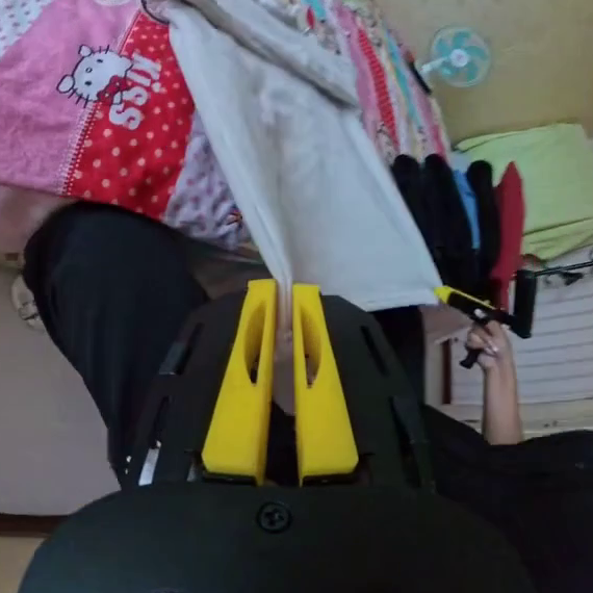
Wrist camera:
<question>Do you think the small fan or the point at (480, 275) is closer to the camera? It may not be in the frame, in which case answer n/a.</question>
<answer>The point at (480, 275).</answer>
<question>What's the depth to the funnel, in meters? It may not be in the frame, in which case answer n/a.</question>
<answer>n/a</answer>
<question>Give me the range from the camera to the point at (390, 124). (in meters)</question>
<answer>Roughly 0.762m.</answer>
